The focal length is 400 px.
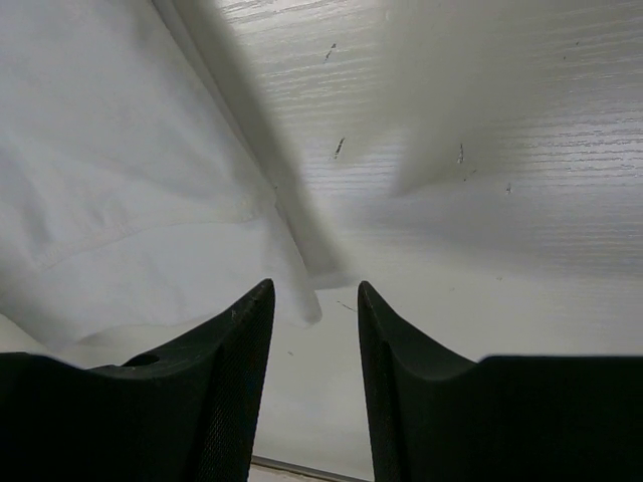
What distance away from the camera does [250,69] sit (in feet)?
0.49

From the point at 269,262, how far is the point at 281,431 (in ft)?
0.71

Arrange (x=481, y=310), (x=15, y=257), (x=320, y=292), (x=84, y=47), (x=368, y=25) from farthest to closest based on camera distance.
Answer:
(x=15, y=257) > (x=320, y=292) > (x=481, y=310) > (x=84, y=47) > (x=368, y=25)

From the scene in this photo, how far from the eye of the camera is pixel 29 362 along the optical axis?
0.116ft

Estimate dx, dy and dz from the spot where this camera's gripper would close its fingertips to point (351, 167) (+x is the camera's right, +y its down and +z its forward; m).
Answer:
(0.014, -0.048, 0.014)

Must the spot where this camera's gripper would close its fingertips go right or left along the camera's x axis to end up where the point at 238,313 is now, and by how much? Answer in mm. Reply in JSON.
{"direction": "left", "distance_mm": 19}

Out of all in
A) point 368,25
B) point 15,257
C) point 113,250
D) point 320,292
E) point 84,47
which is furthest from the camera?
point 15,257

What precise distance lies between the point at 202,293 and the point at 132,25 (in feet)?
0.51

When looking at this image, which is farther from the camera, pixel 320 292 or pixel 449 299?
pixel 320 292

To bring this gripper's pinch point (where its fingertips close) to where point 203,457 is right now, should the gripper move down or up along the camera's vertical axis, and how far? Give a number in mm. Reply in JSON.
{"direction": "down", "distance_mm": 21}

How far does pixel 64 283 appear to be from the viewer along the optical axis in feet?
0.97

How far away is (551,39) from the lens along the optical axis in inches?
4.56

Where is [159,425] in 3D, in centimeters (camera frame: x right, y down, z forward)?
(-2.4, 2.6, 5.5)

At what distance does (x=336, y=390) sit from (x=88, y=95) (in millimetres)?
231

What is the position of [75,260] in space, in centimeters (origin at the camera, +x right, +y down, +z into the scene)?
(-17.6, 1.6, 26.9)

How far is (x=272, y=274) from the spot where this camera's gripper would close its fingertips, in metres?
0.07

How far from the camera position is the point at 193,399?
66 mm

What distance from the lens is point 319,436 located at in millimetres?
338

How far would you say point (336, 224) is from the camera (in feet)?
0.60

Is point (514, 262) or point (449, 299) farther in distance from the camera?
point (449, 299)

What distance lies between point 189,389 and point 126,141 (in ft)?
0.53

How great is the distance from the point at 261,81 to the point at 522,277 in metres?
0.14

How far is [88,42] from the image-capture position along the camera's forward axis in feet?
0.53

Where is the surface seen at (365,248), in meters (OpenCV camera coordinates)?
(0.017, 0.005, 0.188)

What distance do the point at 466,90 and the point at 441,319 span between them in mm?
118

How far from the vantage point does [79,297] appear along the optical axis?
30.1cm

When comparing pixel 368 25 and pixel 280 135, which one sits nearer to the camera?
pixel 368 25
